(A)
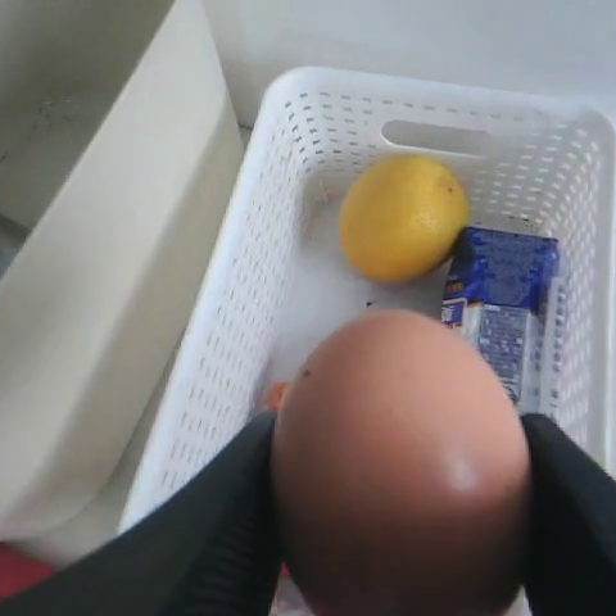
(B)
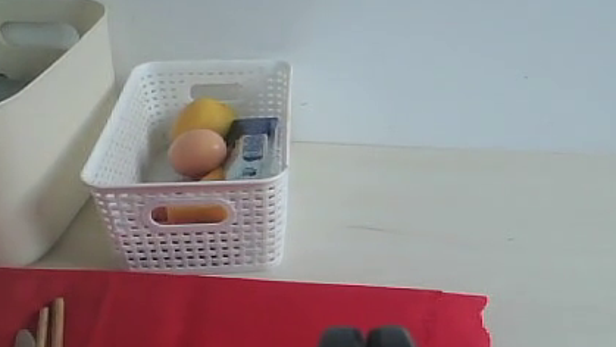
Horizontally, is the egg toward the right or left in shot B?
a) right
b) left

b)

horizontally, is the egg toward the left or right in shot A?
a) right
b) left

a)

